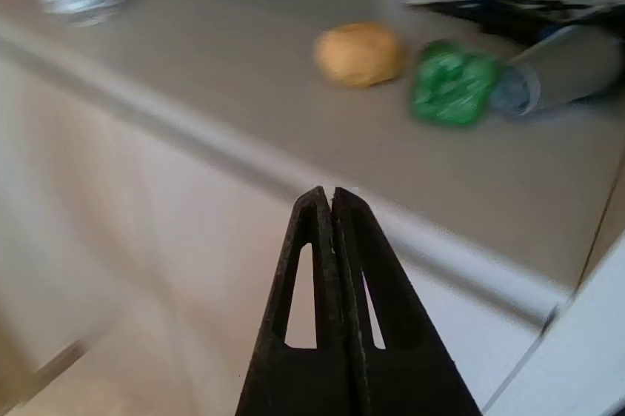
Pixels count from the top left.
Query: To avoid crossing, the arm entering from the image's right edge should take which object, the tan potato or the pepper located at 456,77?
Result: The pepper.
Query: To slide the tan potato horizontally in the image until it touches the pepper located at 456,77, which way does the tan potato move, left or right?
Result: Right.
